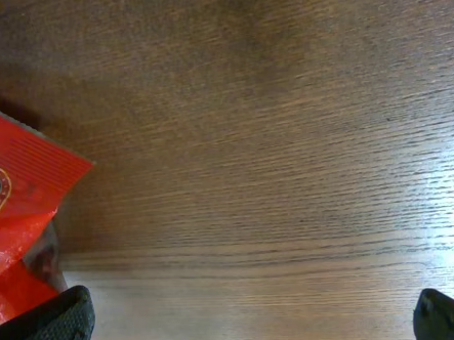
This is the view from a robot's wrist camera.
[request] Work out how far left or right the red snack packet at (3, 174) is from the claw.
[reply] left by 11.9cm
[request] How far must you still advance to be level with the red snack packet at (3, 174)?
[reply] around 7.2cm
